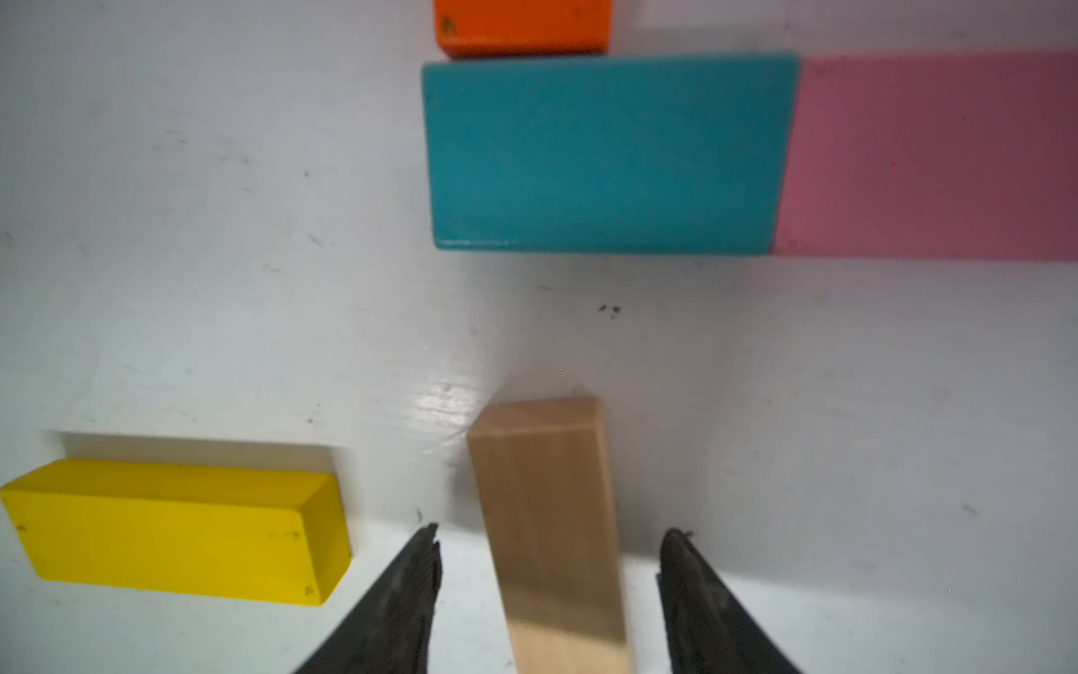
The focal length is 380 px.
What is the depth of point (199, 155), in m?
0.081
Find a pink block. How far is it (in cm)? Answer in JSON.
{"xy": [933, 160], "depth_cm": 5.9}
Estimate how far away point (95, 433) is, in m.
0.107
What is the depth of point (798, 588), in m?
0.098
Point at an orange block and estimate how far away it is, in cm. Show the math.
Location: (477, 26)
Edges: (435, 28), (609, 28)
Size in pixels = 609 - 435 = 174 px
Real size ~ 2.8 cm
Distance from the camera = focal length * real size / size in pixels = 380 * 2.8 / 174 = 6.1 cm
